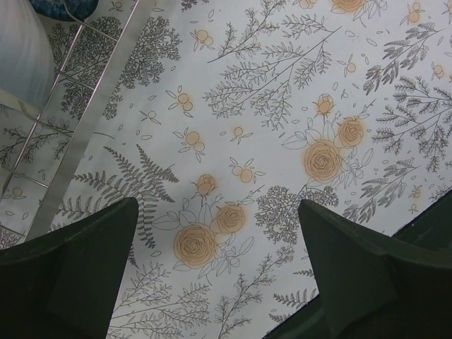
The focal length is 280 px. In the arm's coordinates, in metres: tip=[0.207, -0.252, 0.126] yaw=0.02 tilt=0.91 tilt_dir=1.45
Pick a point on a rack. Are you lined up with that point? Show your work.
Rack: at (55, 191)
Spot straight below the gripper: (199, 194)
Error right in the picture ≈ -0.098 m
Error up in the picture ≈ 0.007 m
Picture right, in the arm's axes = (cos(yaw), sin(yaw)) = (cos(0.02), sin(0.02)) = (1.000, 0.020)
Picture up, in the arm's axes = (-sin(yaw), cos(yaw)) = (-0.020, 1.000)
Move = error right * picture right + error up * picture up = -0.098 * (1.000, 0.020) + 0.007 * (-0.020, 1.000) = (-0.098, 0.005) m
Goal = tip + move = (0.207, -0.252) + (-0.098, 0.005) = (0.109, -0.247) m
Length of the move = sqrt((-0.098)^2 + 0.005^2) = 0.098 m
Lined up (within 0.02 m)? 0.098 >= 0.02, so no
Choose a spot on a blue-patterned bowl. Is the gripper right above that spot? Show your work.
Blue-patterned bowl: at (78, 10)
Spot straight below the gripper: (199, 194)
Error right in the picture ≈ -0.089 m
Error up in the picture ≈ 0.130 m
Picture right, in the arm's axes = (cos(yaw), sin(yaw)) = (cos(0.02), sin(0.02)) = (1.000, 0.020)
Picture up, in the arm's axes = (-sin(yaw), cos(yaw)) = (-0.020, 1.000)
Move = error right * picture right + error up * picture up = -0.089 * (1.000, 0.020) + 0.130 * (-0.020, 1.000) = (-0.092, 0.128) m
Goal = tip + move = (0.207, -0.252) + (-0.092, 0.128) = (0.115, -0.124) m
Length of the move = sqrt((-0.092)^2 + 0.128^2) = 0.158 m
Lined up (within 0.02 m)? 0.158 >= 0.02, so no
